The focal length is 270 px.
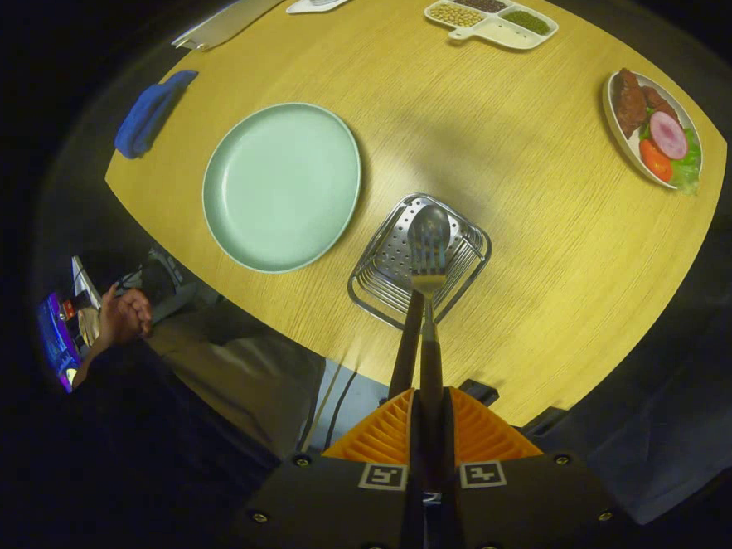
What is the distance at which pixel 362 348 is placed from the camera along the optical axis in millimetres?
341

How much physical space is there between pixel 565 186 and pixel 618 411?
1.564 ft

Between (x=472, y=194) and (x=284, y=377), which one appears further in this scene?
(x=284, y=377)

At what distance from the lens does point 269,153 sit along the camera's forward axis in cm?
28.3

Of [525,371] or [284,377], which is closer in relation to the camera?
[525,371]

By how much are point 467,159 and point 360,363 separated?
315 millimetres

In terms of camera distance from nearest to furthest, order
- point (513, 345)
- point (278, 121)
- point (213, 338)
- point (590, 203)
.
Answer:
point (590, 203) < point (278, 121) < point (513, 345) < point (213, 338)

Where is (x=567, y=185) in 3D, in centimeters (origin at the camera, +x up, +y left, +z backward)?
(11.9, -21.1, -22.2)

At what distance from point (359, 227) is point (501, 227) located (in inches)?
6.09

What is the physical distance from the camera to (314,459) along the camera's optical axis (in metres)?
0.070

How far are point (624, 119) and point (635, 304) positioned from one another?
0.932 ft

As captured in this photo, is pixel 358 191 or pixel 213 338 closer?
pixel 358 191

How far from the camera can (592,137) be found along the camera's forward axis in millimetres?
191

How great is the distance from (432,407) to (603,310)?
0.301 m

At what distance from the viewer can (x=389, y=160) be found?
0.267 m

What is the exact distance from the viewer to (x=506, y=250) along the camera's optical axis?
266mm

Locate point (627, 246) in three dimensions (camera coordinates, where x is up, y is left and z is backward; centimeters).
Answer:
(4.6, -31.0, -21.3)

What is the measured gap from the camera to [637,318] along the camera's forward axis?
0.227m

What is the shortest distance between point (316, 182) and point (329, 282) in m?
0.133

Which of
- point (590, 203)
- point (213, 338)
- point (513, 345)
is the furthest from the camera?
point (213, 338)

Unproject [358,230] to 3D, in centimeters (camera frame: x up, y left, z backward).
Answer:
(5.6, 1.0, -29.9)

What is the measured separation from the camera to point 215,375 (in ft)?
1.045

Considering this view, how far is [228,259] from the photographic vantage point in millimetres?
354
